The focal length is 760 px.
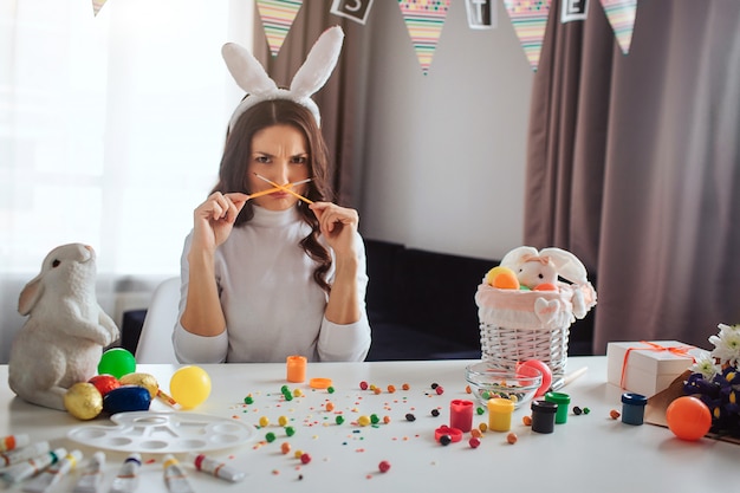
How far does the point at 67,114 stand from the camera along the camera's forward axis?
3.20 metres

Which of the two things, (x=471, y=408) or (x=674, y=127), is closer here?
(x=471, y=408)

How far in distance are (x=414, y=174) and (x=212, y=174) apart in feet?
3.29

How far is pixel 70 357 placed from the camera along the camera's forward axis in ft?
3.57

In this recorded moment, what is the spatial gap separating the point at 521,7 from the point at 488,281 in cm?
114

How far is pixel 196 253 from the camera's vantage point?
158 centimetres

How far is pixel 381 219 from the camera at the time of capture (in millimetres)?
4105

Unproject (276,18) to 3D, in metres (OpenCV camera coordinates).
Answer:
(-0.25, -0.61, 2.03)

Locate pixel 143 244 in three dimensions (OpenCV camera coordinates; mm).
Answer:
(-1019, -11, 3434)

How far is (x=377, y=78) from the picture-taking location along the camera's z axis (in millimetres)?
4109

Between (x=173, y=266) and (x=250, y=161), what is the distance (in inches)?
76.2

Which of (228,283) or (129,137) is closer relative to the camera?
(228,283)

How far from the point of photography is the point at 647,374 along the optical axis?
135 cm

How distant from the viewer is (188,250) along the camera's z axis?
1696 mm

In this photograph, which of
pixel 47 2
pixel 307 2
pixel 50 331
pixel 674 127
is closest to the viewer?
pixel 50 331

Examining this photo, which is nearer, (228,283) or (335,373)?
(335,373)

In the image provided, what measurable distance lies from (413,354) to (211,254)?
150 cm

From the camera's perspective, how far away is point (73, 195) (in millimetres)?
3227

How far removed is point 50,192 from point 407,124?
5.67 feet

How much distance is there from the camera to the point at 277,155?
1689mm

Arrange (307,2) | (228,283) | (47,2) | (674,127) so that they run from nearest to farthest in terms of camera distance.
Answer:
(228,283) → (674,127) → (47,2) → (307,2)

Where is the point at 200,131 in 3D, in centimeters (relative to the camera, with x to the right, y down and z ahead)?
(-79, -53, 353)

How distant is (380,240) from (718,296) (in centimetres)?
206
